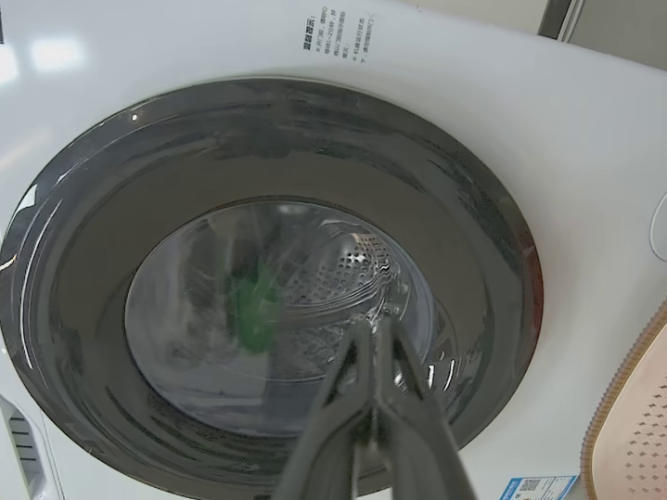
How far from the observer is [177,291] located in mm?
455

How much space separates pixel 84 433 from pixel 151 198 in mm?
266

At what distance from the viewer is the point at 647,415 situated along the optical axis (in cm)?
42.9

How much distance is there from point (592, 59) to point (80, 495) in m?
0.729

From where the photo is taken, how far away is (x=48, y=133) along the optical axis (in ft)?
1.158

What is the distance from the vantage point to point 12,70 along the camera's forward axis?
33.2 centimetres

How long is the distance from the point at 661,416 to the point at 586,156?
0.282m

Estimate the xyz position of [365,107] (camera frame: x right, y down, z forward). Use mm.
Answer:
(22, -96, 309)

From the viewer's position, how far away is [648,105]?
348mm

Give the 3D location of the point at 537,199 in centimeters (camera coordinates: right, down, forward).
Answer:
(17.7, -4.3, 38.6)

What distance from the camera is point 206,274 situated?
0.453 m

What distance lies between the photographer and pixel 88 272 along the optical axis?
15.34 inches

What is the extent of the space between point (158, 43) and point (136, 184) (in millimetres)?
99

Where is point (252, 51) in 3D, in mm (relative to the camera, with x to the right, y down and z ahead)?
(-55, -137, 321)

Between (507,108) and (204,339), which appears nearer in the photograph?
(507,108)

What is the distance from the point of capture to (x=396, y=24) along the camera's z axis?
1.030 feet

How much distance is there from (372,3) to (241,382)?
0.403 meters

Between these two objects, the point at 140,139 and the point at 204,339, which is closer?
the point at 140,139

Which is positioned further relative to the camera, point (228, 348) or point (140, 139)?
point (228, 348)

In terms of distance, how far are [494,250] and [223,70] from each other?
0.834ft

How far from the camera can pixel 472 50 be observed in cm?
32.3
